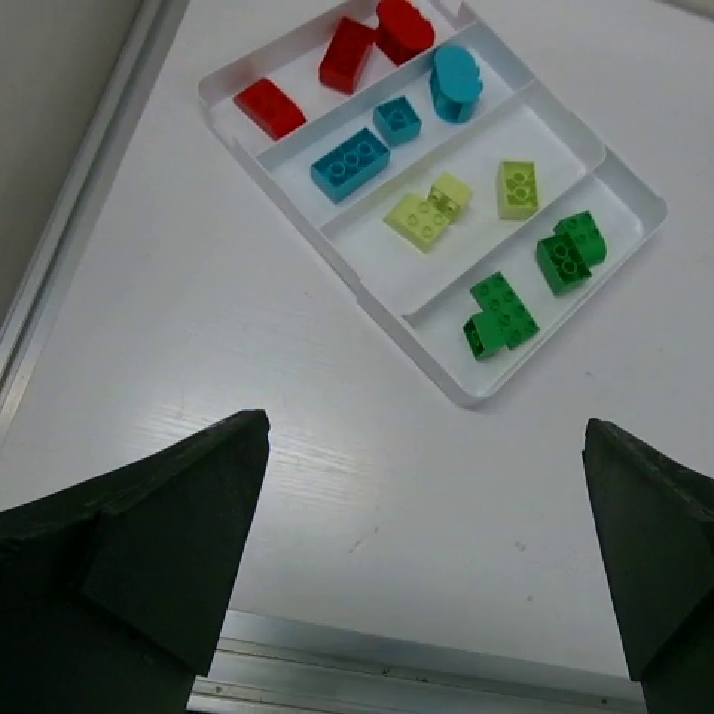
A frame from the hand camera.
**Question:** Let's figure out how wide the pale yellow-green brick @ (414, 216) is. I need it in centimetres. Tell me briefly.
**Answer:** About 4.5 cm across.

